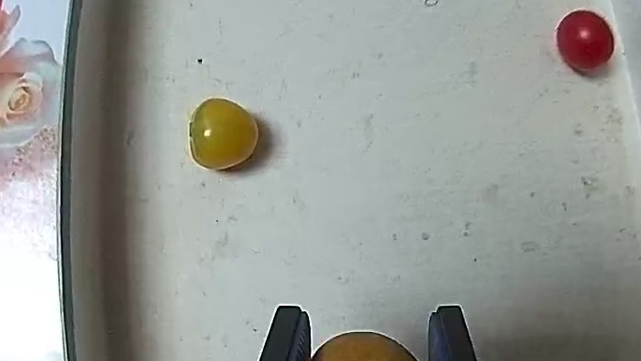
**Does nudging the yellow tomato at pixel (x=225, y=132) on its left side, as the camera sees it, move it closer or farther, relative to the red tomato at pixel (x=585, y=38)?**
closer

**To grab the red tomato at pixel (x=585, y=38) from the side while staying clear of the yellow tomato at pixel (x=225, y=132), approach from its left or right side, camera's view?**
right

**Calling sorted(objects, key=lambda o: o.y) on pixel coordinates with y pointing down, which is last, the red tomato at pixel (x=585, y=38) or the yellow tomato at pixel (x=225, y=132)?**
the yellow tomato

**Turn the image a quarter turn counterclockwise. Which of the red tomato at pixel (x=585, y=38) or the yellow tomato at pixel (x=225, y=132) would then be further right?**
the yellow tomato

